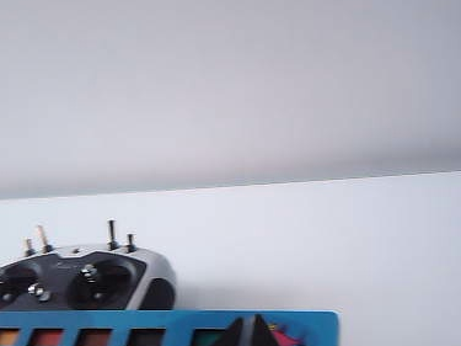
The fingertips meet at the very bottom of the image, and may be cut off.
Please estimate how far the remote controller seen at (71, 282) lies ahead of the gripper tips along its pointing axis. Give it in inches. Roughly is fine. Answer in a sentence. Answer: Moving straight along its axis, the tool tip reaches the level of the remote controller seen at (71, 282) after 10 inches.
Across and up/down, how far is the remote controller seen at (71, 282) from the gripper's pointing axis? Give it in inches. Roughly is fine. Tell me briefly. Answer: It's 6 inches to the left and 5 inches down.
